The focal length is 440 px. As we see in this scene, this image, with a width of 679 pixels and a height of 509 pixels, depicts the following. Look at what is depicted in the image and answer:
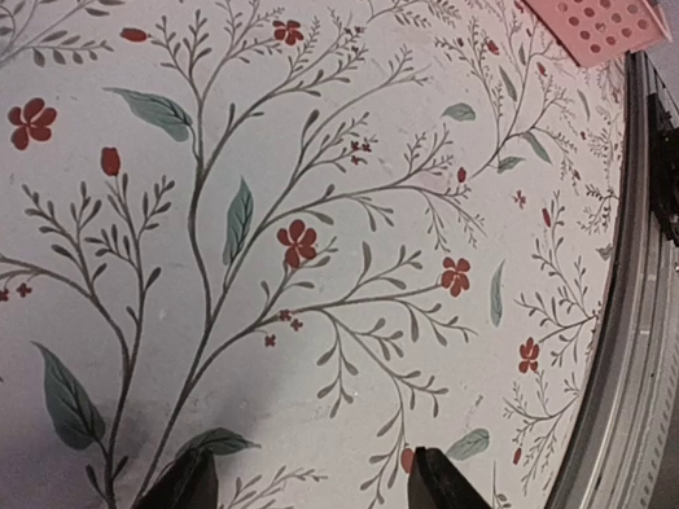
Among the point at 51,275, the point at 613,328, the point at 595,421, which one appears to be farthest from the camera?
the point at 613,328

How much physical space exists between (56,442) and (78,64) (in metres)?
0.12

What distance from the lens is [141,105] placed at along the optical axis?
0.417ft

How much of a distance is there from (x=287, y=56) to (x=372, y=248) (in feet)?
0.27

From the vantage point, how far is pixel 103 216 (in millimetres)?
116

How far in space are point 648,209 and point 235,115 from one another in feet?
1.20

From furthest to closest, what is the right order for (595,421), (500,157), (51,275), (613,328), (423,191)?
(613,328), (595,421), (500,157), (423,191), (51,275)

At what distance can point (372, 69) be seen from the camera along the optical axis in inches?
7.16

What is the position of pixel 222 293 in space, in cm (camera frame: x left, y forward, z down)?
(3.6, 13.1, 1.2)

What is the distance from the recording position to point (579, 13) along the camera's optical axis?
0.932 ft

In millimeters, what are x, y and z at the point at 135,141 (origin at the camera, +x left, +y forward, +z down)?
(63, 124, -35)

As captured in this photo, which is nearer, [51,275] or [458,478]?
[458,478]

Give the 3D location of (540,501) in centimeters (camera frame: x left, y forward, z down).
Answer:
(-10.7, 19.2, 12.9)

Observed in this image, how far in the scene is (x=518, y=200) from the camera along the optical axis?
21.8 cm

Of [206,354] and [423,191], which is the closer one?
[206,354]

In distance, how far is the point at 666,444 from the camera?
0.946 ft

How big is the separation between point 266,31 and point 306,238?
0.08 m

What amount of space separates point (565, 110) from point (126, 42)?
277 mm

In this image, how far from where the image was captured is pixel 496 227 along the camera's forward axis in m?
0.20

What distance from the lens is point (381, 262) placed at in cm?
16.4

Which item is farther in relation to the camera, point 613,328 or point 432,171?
point 613,328

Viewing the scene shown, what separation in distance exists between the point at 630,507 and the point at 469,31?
1.138 ft

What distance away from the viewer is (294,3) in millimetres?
167
